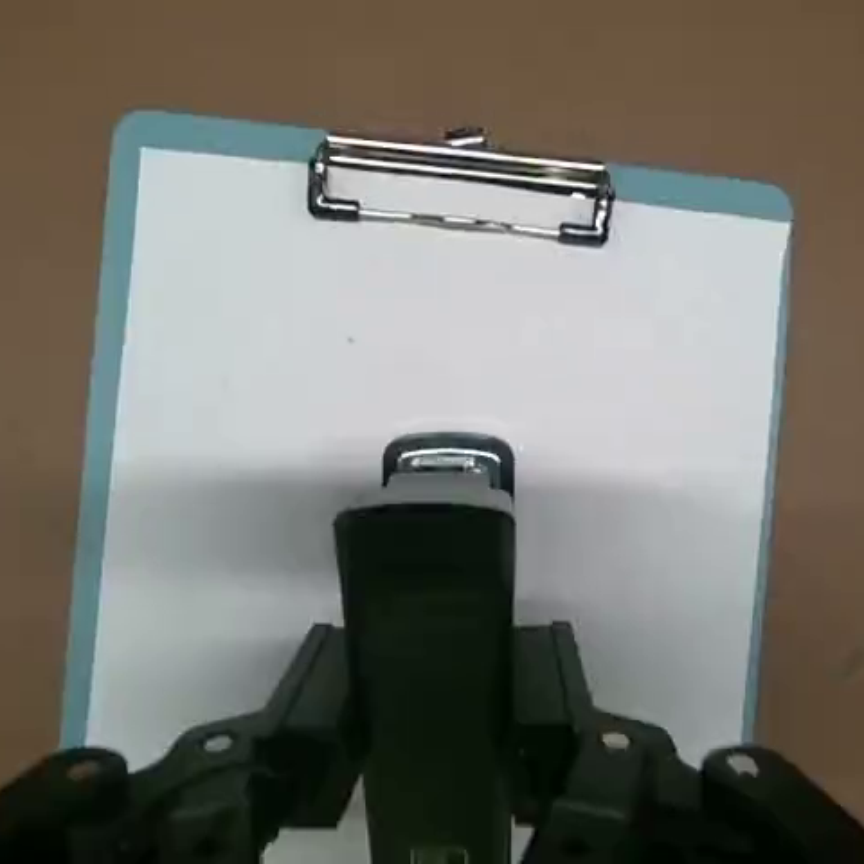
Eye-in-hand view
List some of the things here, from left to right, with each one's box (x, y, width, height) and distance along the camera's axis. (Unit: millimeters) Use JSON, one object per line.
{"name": "blue clipboard", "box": [61, 112, 731, 633], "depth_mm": 217}
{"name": "white paper sheet", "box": [88, 149, 700, 616], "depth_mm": 219}

